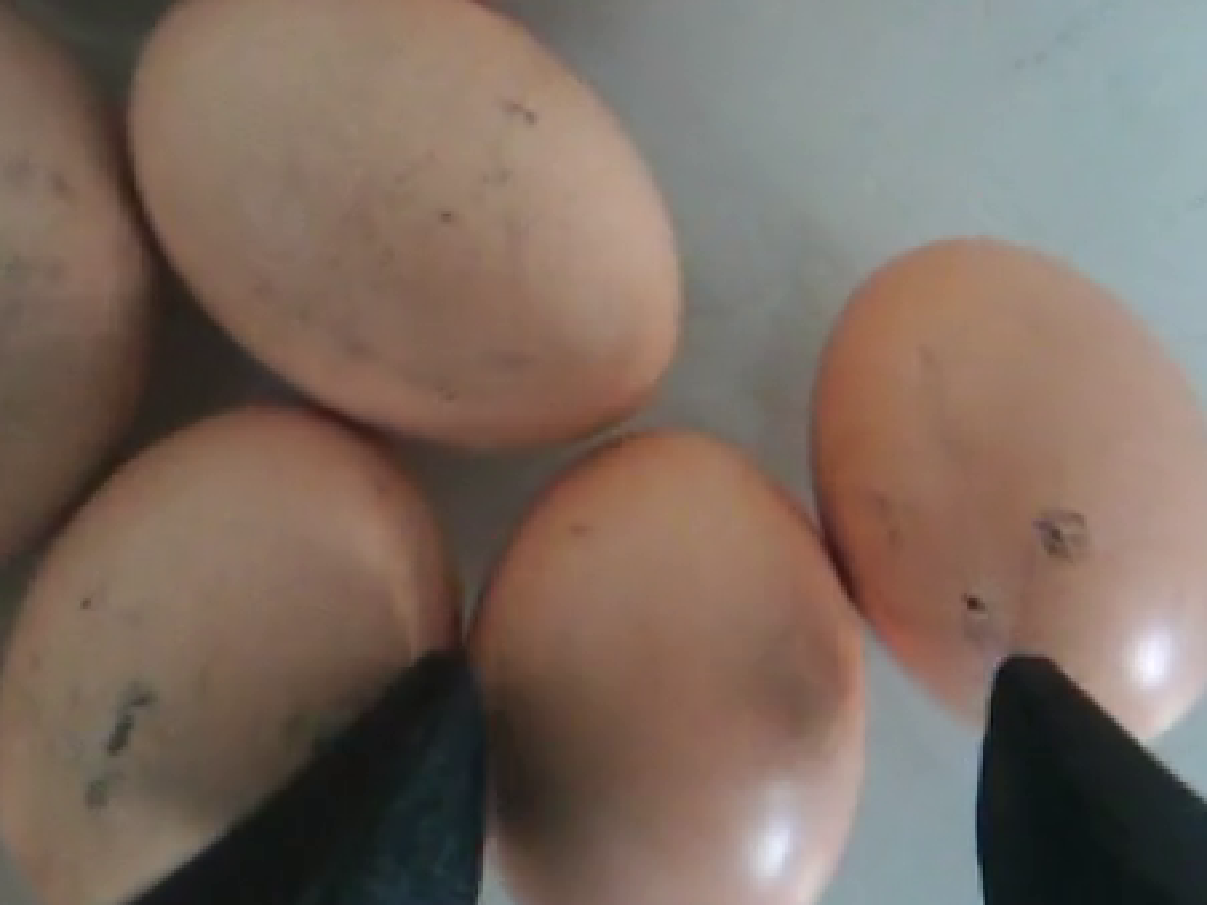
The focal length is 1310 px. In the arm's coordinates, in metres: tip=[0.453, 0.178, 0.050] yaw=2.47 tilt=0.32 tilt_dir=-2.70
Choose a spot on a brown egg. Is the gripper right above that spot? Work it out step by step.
Brown egg: at (674, 708)
Where the gripper would land: (734, 730)
Gap right in the picture ≈ -0.005 m
Gap up in the picture ≈ 0.002 m
Picture right, in the arm's axes = (cos(yaw), sin(yaw)) = (cos(2.47), sin(2.47)) = (-0.783, 0.622)
Picture up, in the arm's axes = (-sin(yaw), cos(yaw)) = (-0.622, -0.783)
Move = gap right × picture right + gap up × picture up = -0.005 × (-0.783, 0.622) + 0.002 × (-0.622, -0.783) = (0.003, -0.005) m
Goal = tip + move = (0.453, 0.178) + (0.003, -0.005) = (0.456, 0.173) m
Length of the move = √(0.003² + (-0.005)²) = 0.006 m
Lined up (within 0.02 m)? 0.006 < 0.02, so yes
